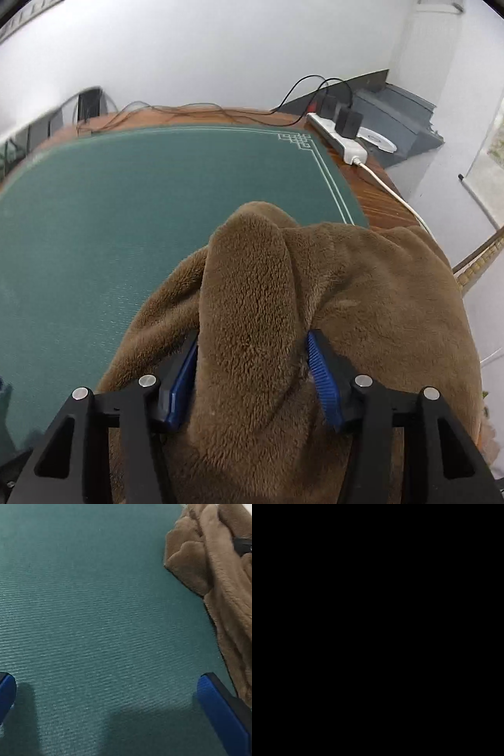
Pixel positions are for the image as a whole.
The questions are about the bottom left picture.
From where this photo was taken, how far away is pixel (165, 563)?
26.2 cm
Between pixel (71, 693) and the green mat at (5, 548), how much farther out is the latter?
4.5 cm
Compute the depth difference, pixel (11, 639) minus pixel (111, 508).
-16.3 cm
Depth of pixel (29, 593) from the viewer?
17.7 cm
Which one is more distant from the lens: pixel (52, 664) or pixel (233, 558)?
pixel (233, 558)
